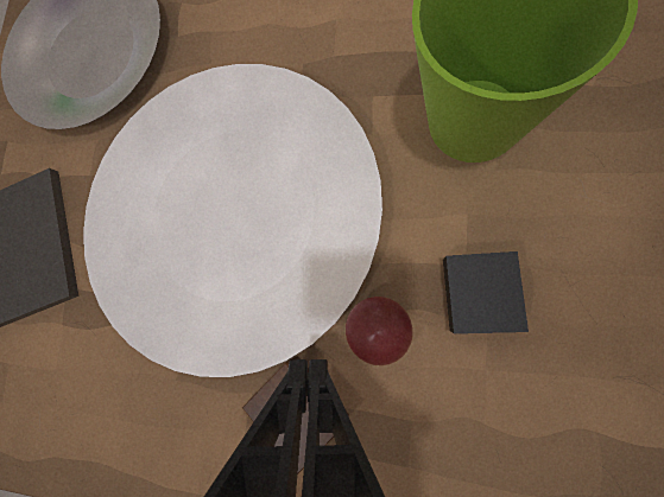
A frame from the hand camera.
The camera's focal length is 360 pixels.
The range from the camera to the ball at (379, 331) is 187 millimeters.
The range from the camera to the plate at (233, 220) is 251 millimeters.
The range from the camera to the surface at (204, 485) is 232 millimeters.
